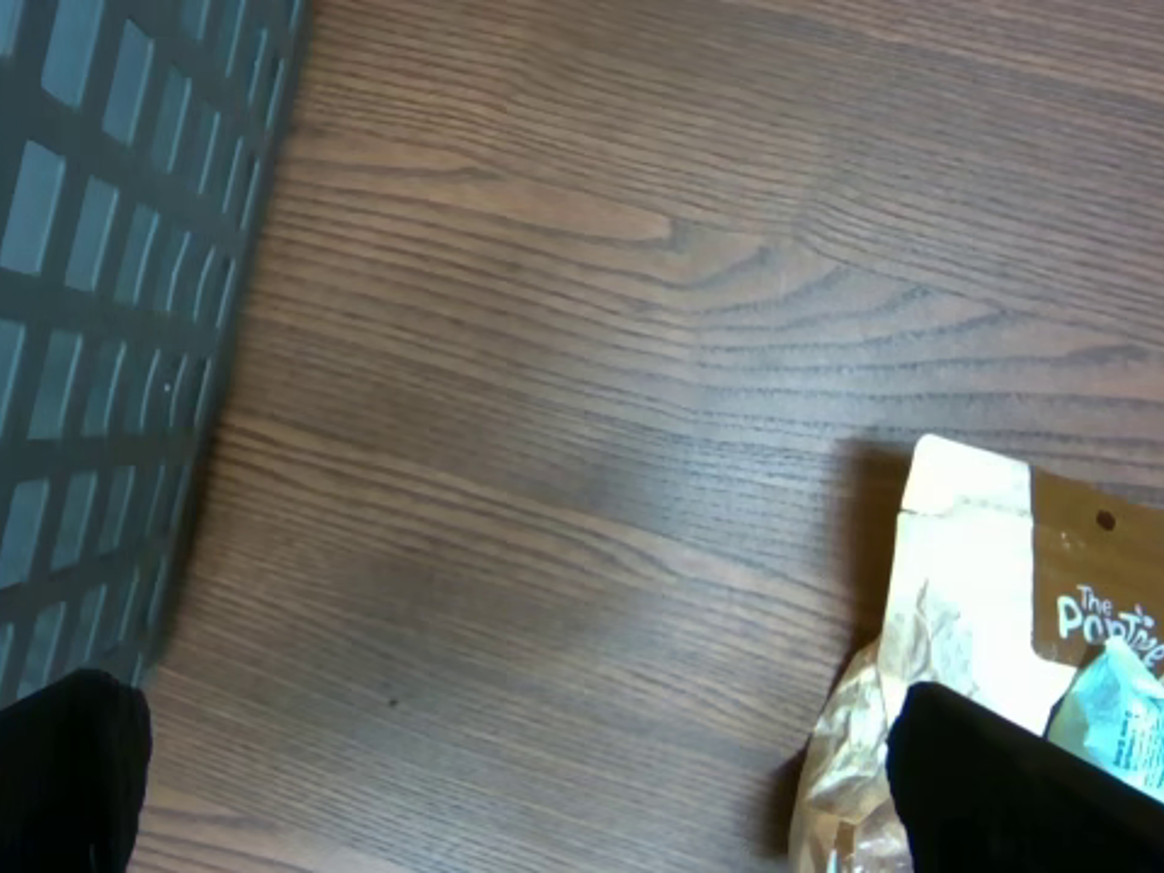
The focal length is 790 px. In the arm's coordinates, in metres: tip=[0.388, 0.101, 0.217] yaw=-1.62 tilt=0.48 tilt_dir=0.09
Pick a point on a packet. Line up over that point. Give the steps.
Packet: at (1150, 738)
Where the gripper would land: (544, 532)
Error right in the image ≈ 0.187 m
Error up in the image ≈ -0.052 m
Image right, in the arm's axes = (cos(yaw), sin(yaw)) = (cos(-1.62), sin(-1.62)) = (-0.049, -0.999)
Image up, in the arm's axes = (-sin(yaw), cos(yaw)) = (0.999, -0.049)
Move = error right × image right + error up × image up = 0.187 × (-0.049, -0.999) + (-0.052) × (0.999, -0.049) = (-0.061, -0.184) m
Goal = tip + move = (0.388, 0.101) + (-0.061, -0.184) = (0.327, -0.083) m
Length of the move = √((-0.061)² + (-0.184)²) = 0.194 m
Lined up before moving (within 0.02 m)? 0.194 ≥ 0.02, so no
